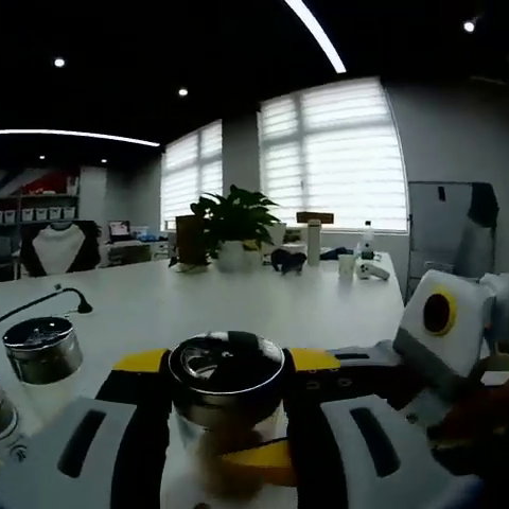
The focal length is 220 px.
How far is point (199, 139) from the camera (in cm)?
344.5
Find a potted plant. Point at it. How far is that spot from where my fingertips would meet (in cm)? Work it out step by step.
Where the fingertips would meet: at (224, 338), depth ≈ 12.4 cm
Potted plant: at (237, 220), depth ≈ 91.8 cm
Forward = object depth − fingertip depth = 91.8 − 12.4 = 79.4 cm
Right of the fingertips ≈ 3.6 cm
Down from the fingertips ≈ -18.3 cm
Straight-line distance = √(forward² + right² + down²) = √(79.4² + 3.6² + (-18.3)²) = 81.6 cm
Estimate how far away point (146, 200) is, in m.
4.681
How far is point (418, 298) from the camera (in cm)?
10.1
